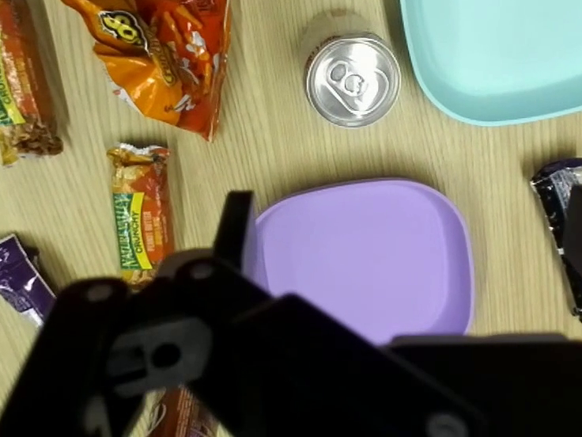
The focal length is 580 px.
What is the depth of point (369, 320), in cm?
50.8
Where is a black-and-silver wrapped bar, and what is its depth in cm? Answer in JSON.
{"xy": [555, 207], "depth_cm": 46.2}
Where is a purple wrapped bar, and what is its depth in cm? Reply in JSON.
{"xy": [12, 275], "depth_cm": 45.2}
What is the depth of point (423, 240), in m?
0.483
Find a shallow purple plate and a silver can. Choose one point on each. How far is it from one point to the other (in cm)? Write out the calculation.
Shallow purple plate: pixel (364, 255), depth: about 48.6 cm
Silver can: pixel (353, 80), depth: about 32.6 cm
Difference across the image: about 12.9 cm
Depth difference = 48.6 - 32.6 = 16.0 cm
Total distance = sqrt(difference across the image^2 + depth difference^2) = sqrt(12.9^2 + 16.0^2) = 20.6 cm
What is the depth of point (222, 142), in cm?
45.1
